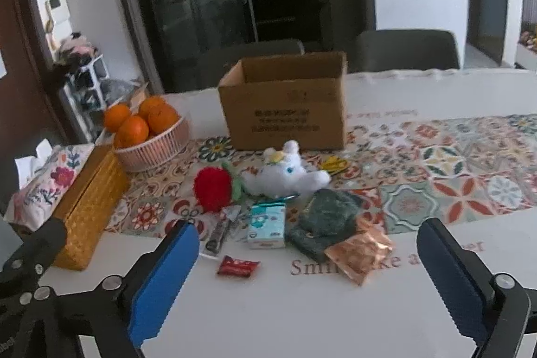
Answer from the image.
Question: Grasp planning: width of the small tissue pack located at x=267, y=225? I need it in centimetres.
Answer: 5.4

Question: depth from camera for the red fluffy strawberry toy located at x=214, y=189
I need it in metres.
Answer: 0.433

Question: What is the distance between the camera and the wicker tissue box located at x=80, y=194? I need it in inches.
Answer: 15.3

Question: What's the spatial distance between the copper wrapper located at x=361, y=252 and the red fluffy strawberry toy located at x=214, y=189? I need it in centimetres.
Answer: 24.5

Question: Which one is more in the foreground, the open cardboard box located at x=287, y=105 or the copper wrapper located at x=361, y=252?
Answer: copper wrapper

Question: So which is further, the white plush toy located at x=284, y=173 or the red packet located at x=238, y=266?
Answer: white plush toy

